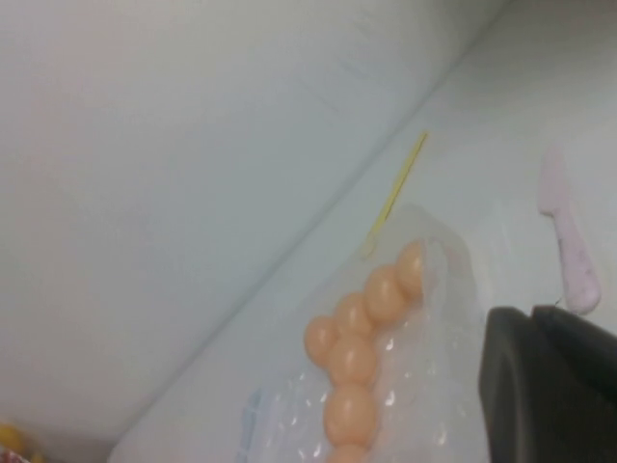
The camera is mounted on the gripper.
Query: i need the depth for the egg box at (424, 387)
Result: 432 mm.
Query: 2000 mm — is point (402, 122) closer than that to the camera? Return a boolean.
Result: True
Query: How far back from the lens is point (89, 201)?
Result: 732 mm.
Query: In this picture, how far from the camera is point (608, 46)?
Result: 466 mm.
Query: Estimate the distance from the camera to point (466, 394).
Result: 395 mm.
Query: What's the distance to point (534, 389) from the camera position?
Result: 81 mm.
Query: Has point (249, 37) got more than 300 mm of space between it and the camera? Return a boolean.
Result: True
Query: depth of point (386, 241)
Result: 630 mm.
